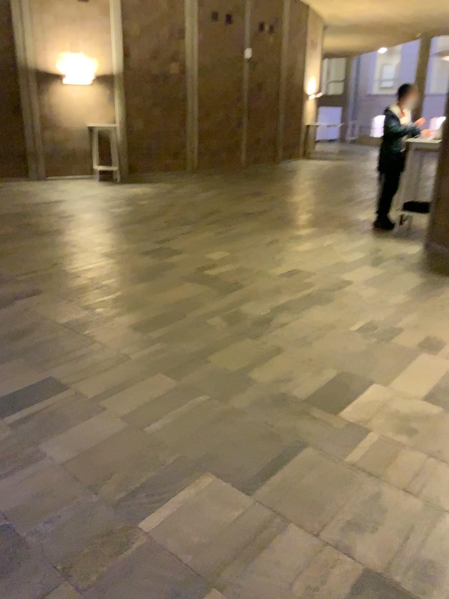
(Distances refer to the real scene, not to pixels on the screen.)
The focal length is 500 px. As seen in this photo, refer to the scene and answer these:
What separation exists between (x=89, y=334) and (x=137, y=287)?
0.96 m

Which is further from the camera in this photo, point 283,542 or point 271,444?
point 271,444

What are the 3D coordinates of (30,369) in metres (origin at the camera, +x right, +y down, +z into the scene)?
(-1.13, 0.45, 2.91)

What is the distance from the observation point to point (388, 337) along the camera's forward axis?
3432mm

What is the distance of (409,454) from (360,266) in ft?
9.60

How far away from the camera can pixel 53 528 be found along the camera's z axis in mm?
1810

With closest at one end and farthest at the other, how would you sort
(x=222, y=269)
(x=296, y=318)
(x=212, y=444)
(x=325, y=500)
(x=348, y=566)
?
(x=348, y=566) < (x=325, y=500) < (x=212, y=444) < (x=296, y=318) < (x=222, y=269)

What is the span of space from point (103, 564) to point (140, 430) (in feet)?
2.48

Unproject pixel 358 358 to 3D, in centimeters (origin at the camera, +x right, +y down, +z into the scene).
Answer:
(84, 41, 313)

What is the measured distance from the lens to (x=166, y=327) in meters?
3.52

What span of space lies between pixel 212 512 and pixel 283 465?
0.41 m

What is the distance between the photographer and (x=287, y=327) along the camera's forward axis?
355cm

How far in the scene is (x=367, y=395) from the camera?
8.93 feet

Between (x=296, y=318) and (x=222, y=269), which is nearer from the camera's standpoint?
(x=296, y=318)

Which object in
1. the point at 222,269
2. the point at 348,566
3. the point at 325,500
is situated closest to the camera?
the point at 348,566

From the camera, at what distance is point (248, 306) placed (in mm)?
3906

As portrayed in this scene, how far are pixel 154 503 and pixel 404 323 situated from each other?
7.97 feet

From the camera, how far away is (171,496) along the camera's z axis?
1985 mm

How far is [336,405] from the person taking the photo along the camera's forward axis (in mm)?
2633

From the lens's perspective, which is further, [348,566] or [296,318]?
[296,318]

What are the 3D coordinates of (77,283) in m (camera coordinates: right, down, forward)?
(-1.28, -0.09, 4.35)

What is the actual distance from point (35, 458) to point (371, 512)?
4.68 ft

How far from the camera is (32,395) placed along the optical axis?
8.70ft
